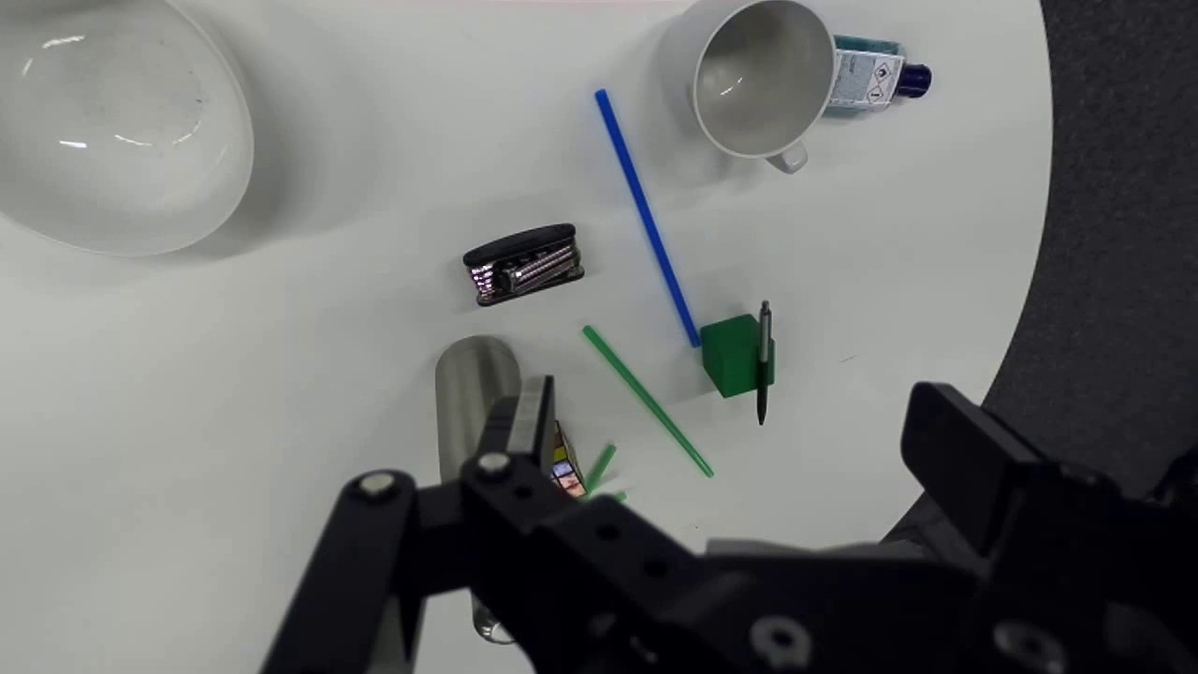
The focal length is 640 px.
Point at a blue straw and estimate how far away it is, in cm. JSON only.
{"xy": [601, 95], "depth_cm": 45.5}
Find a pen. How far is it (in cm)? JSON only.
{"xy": [767, 315], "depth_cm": 52.5}
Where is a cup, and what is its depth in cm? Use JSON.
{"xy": [746, 48], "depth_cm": 45.1}
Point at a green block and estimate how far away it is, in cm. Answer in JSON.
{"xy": [730, 338], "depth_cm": 57.1}
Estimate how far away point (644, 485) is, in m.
0.686
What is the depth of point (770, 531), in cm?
78.1
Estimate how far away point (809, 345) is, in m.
0.633
